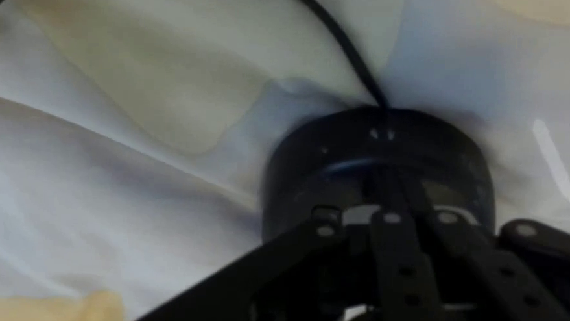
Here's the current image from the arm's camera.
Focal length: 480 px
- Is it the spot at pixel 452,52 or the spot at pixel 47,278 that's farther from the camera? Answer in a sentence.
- It would be the spot at pixel 47,278.
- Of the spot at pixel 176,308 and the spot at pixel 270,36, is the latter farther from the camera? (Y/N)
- Y.
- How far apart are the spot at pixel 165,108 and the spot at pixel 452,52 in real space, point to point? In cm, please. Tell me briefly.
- approx 11.6 cm
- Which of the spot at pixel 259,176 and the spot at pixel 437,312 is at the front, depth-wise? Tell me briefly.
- The spot at pixel 437,312, it seems.
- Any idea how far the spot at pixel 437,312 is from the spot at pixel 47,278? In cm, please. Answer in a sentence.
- That's roughly 22.3 cm.
